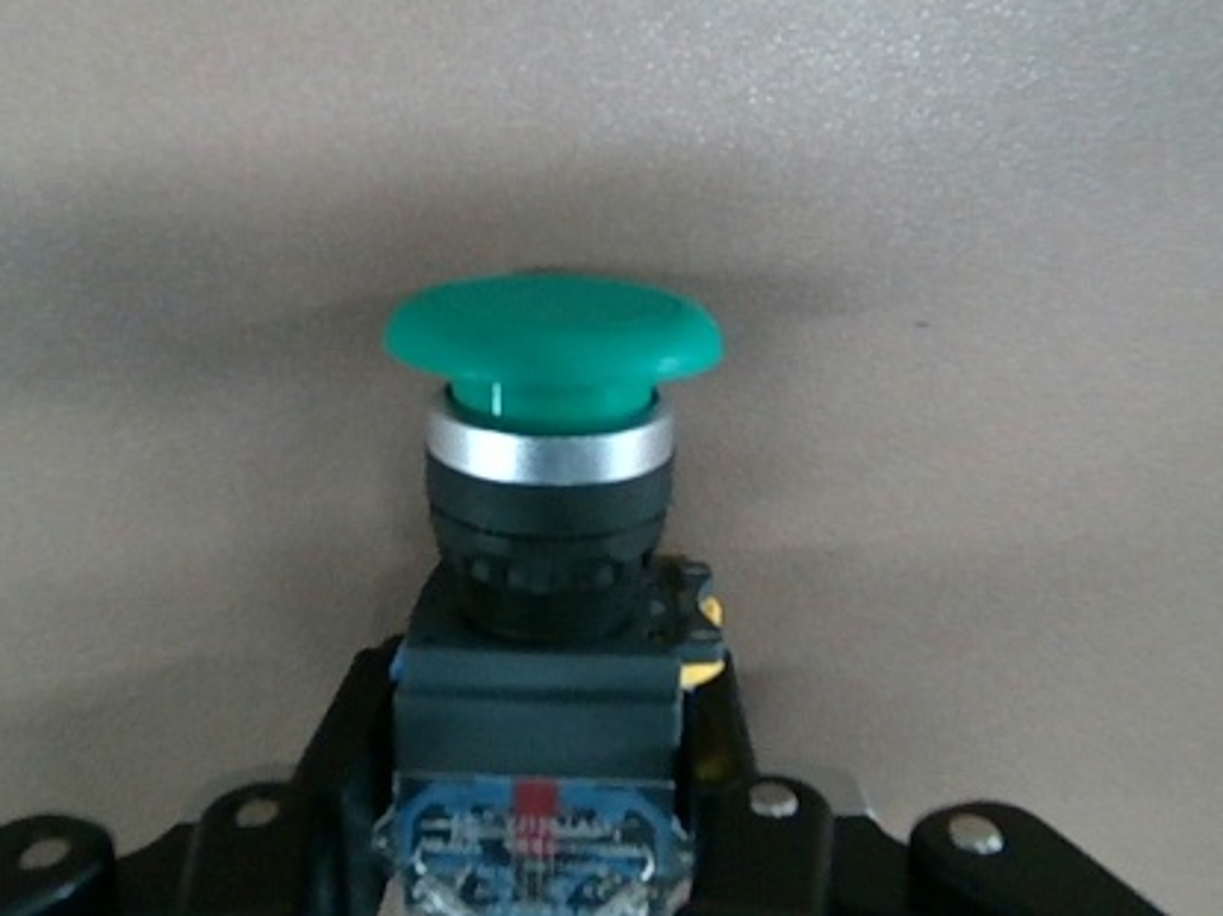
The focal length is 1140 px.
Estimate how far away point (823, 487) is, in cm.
15.6
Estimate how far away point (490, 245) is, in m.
0.152
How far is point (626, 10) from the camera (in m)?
0.148
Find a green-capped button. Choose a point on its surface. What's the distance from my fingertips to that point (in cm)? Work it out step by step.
Where the fingertips would meet: at (541, 708), depth ≈ 16.4 cm
Green-capped button: at (546, 354), depth ≈ 13.0 cm
Ahead = object depth - fingertip depth = 13.0 - 16.4 = -3.4 cm
Right of the fingertips ≈ 0.3 cm
Down from the fingertips ≈ -5.3 cm
Total distance = sqrt(ahead^2 + right^2 + down^2) = sqrt((-3.4)^2 + 0.3^2 + (-5.3)^2) = 6.3 cm
